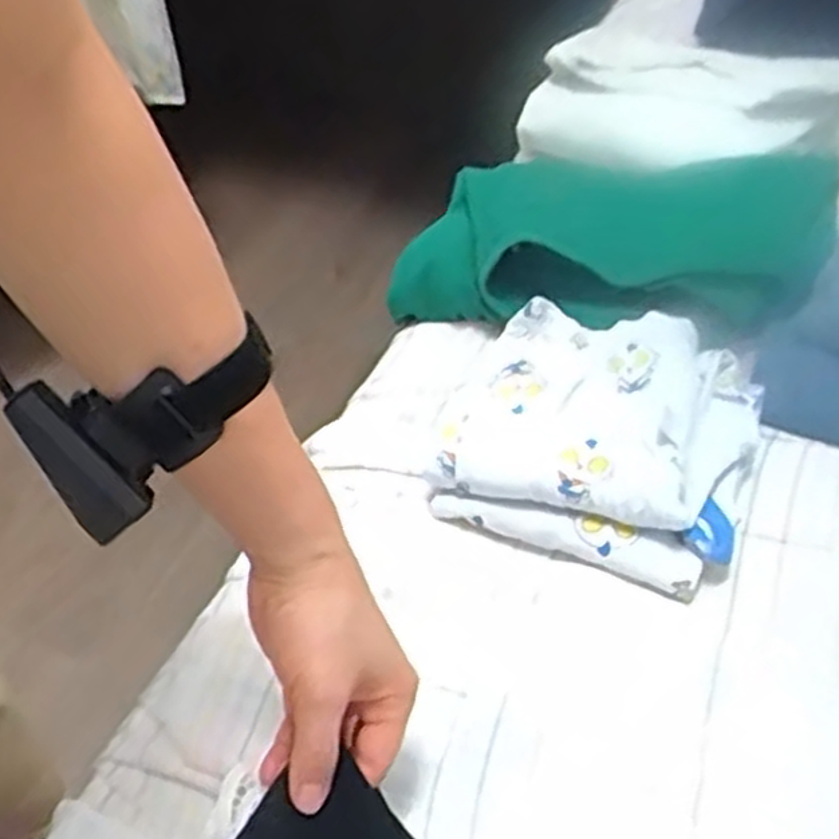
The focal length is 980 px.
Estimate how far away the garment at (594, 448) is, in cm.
58.0
